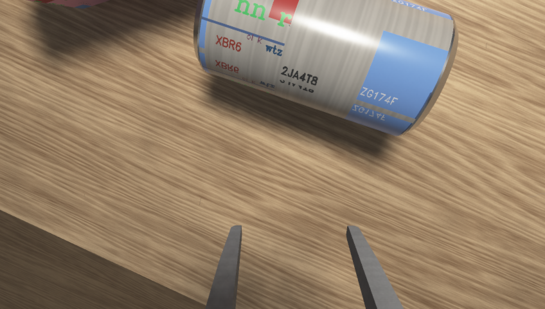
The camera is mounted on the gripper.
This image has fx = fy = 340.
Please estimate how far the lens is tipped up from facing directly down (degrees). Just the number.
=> 20
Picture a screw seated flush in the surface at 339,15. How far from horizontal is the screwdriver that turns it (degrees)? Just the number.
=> 63
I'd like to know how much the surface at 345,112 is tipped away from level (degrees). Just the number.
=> 56
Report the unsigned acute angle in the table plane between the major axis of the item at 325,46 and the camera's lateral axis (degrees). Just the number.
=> 17
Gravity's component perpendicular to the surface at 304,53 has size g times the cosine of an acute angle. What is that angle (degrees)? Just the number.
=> 9
